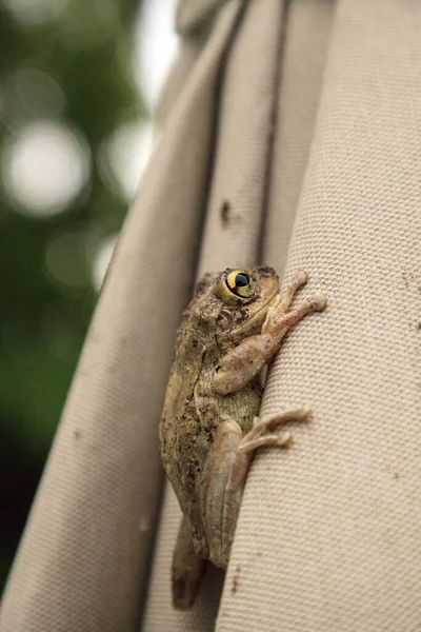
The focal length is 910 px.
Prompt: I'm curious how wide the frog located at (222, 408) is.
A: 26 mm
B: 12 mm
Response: A: 26 mm

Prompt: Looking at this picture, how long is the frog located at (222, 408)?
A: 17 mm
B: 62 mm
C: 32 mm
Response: B: 62 mm

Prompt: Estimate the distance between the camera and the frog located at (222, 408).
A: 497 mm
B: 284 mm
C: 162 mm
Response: C: 162 mm

